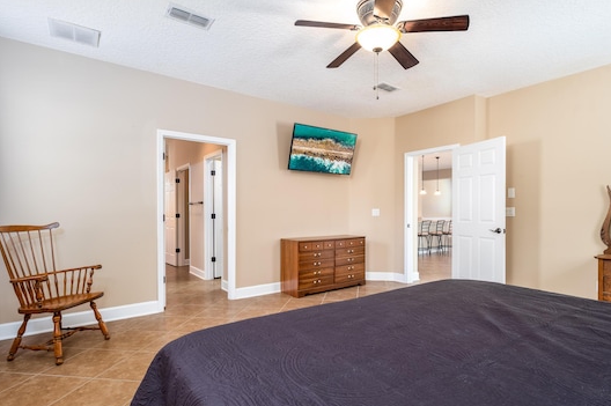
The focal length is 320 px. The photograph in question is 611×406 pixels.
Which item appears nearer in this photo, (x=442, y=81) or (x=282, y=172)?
(x=442, y=81)

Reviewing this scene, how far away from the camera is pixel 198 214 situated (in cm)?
571

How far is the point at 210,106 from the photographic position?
13.3 ft

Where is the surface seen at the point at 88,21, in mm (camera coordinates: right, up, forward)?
(-1728, 1450, 2749)

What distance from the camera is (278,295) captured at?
432 centimetres

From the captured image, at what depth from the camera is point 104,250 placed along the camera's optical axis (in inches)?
134

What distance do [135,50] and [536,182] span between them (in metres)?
4.52

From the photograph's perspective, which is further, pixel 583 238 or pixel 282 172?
pixel 282 172

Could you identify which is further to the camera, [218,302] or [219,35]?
[218,302]

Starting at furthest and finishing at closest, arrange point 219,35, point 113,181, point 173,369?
point 113,181
point 219,35
point 173,369

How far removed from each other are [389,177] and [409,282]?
67.6 inches

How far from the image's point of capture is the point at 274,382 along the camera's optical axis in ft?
2.90

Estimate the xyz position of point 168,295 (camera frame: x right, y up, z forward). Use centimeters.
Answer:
(-180, -123, 432)

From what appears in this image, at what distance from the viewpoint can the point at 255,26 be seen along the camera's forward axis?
2.70 metres

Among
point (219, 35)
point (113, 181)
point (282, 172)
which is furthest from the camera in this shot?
point (282, 172)

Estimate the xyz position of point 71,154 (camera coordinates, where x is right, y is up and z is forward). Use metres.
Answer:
(-2.26, 0.46, 3.28)

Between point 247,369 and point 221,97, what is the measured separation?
12.3 feet

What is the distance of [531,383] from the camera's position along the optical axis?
818 millimetres

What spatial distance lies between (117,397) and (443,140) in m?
4.42

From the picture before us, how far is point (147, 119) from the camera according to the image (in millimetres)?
3672

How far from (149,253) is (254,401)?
3.24 m

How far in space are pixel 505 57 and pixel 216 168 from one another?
4.14m

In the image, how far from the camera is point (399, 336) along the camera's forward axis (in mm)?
1192
